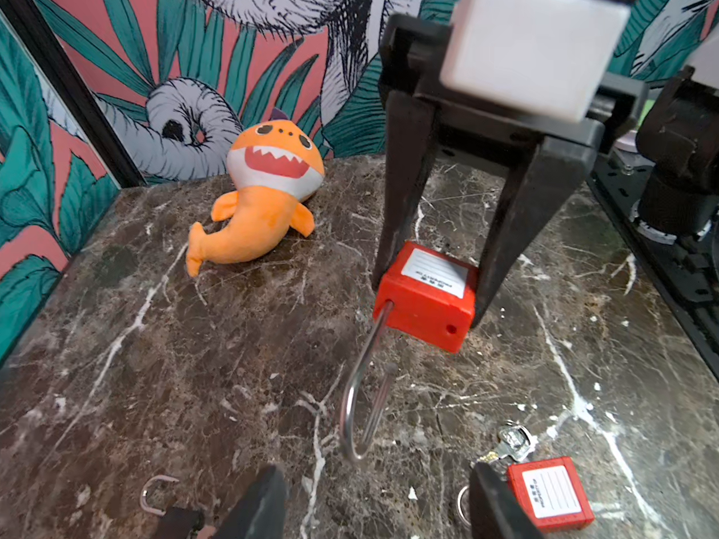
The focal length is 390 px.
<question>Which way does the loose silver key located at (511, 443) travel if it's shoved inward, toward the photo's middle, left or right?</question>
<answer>left</answer>
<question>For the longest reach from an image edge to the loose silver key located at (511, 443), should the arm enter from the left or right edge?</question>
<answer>left</answer>
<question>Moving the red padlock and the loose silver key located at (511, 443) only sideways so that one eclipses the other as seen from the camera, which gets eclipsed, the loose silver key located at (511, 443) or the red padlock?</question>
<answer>the loose silver key</answer>
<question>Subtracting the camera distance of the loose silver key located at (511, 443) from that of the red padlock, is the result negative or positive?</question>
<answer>negative</answer>
